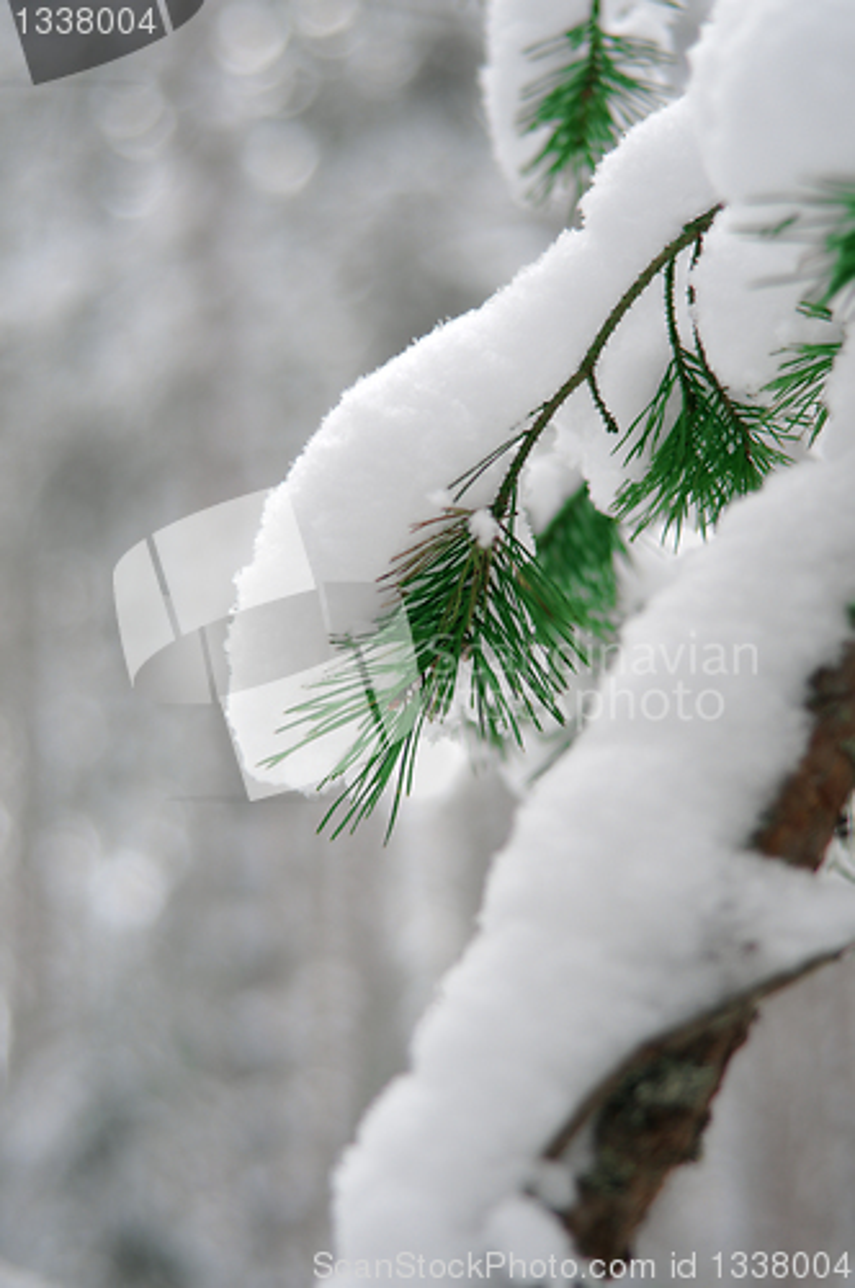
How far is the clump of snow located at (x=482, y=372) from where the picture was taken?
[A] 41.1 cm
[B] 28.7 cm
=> [B]
